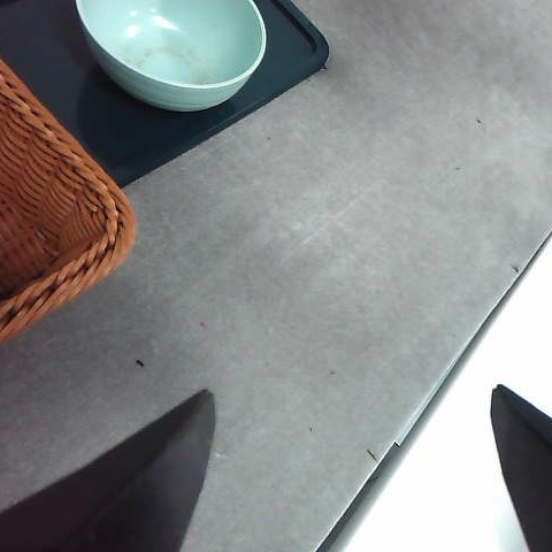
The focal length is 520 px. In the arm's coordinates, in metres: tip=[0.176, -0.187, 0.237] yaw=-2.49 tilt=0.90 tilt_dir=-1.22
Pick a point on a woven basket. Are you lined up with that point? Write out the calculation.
Woven basket: at (55, 219)
Where the gripper would land if lowered straight down: (224, 495)
Offset right in the image ≈ -0.117 m
Offset up in the image ≈ 0.138 m
Image right, in the arm's axes = (cos(yaw), sin(yaw)) = (cos(-2.49), sin(-2.49)) = (-0.795, -0.606)
Image up, in the arm's axes = (-sin(yaw), cos(yaw)) = (0.606, -0.795)
Move = offset right × image right + offset up × image up = -0.117 × (-0.795, -0.606) + 0.138 × (0.606, -0.795) = (0.177, -0.039) m
Target = tip + move = (0.176, -0.187) + (0.177, -0.039) = (0.353, -0.226) m
Distance to move = √(0.177² + (-0.039)²) = 0.181 m
Lined up (within 0.02 m)? 0.181 ≥ 0.02, so no
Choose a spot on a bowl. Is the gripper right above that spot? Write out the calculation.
Bowl: at (181, 54)
Where the gripper would land if lowered straight down: (224, 495)
Offset right in the image ≈ -0.073 m
Offset up in the image ≈ 0.311 m
Image right, in the arm's axes = (cos(yaw), sin(yaw)) = (cos(-2.49), sin(-2.49)) = (-0.795, -0.606)
Image up, in the arm's axes = (-sin(yaw), cos(yaw)) = (0.606, -0.795)
Move = offset right × image right + offset up × image up = -0.073 × (-0.795, -0.606) + 0.311 × (0.606, -0.795) = (0.247, -0.203) m
Target = tip + move = (0.176, -0.187) + (0.247, -0.203) = (0.423, -0.390) m
Distance to move = √(0.247² + (-0.203)²) = 0.320 m
Lined up (within 0.02 m)? 0.320 ≥ 0.02, so no
